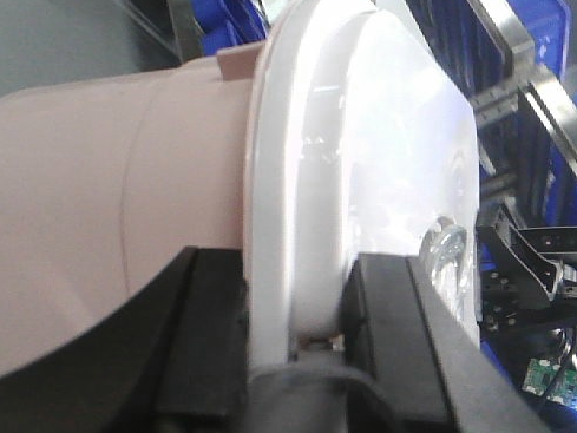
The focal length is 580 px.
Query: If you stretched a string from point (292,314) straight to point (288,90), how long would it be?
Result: 42 mm
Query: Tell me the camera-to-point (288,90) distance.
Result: 112 mm
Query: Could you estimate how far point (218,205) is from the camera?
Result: 112 mm
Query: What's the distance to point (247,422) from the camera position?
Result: 98 mm
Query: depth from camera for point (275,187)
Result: 105 mm
